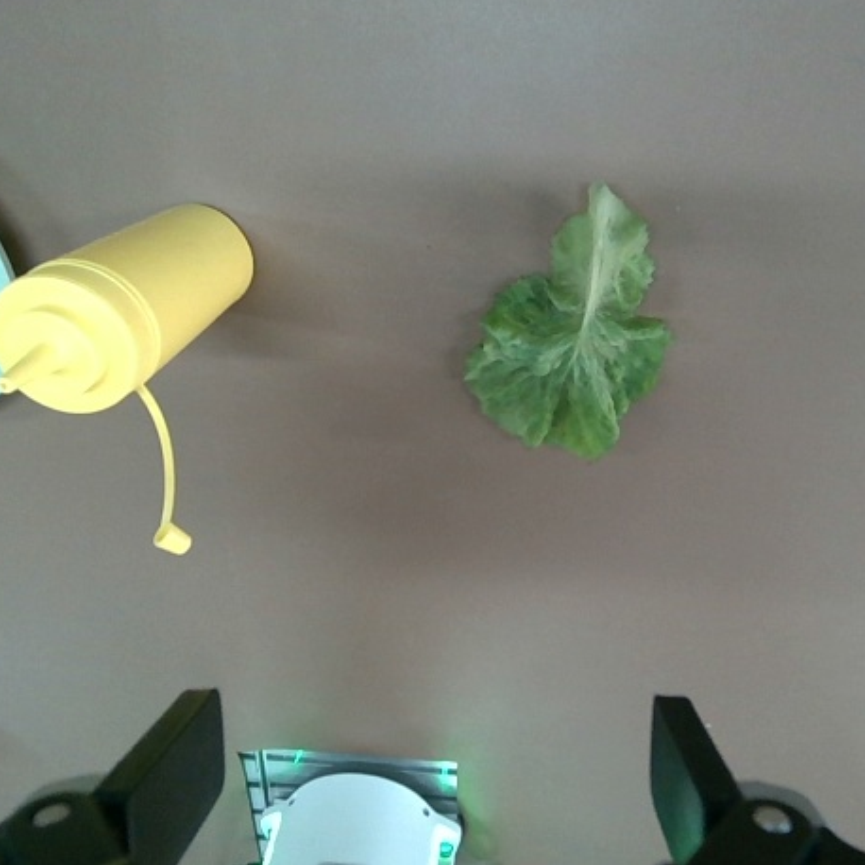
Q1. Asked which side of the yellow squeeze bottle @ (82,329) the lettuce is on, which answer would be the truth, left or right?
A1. right

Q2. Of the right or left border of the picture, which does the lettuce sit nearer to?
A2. right

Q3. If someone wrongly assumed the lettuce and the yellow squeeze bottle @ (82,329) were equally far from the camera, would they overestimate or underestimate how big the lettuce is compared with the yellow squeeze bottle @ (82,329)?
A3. underestimate

